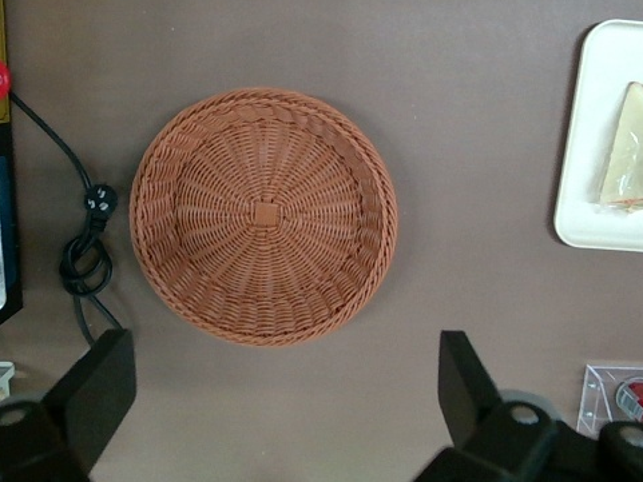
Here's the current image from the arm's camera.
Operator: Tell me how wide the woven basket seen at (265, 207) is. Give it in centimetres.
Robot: Looks like 28.8cm.
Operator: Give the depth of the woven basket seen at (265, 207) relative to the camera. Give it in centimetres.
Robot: Maybe 60.3cm.
